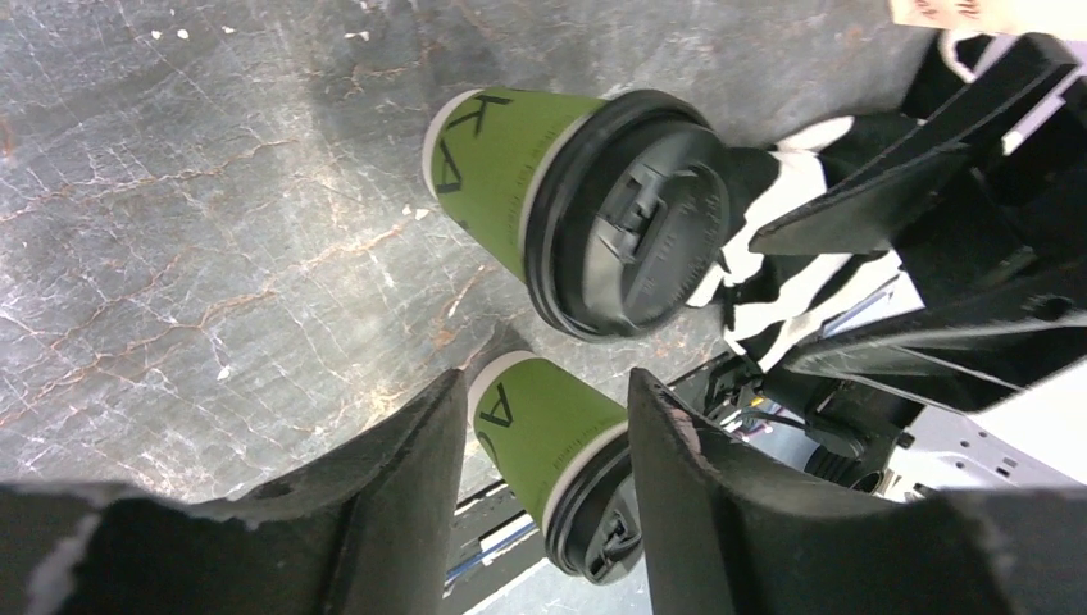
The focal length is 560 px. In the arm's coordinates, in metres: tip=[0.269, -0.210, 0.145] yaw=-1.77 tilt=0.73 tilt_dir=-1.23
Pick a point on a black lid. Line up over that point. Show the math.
Black lid: pixel (628, 221)
Going straight down, the gripper lands at: (355, 225)
Error right in the picture ≈ 0.045 m
Error up in the picture ≈ 0.029 m
Picture right, in the arm's axes = (cos(yaw), sin(yaw)) = (cos(-1.77), sin(-1.77)) = (-0.198, -0.980)
Picture up, in the arm's axes = (-sin(yaw), cos(yaw)) = (0.980, -0.198)
Move = error right × picture right + error up × picture up = 0.045 × (-0.198, -0.980) + 0.029 × (0.980, -0.198) = (0.020, -0.050) m
Target = tip + move = (0.269, -0.210) + (0.020, -0.050) = (0.289, -0.260) m
Length of the move = √(0.020² + (-0.050)²) = 0.054 m
Already lined up (within 0.02 m)? 0.054 ≥ 0.02, so no
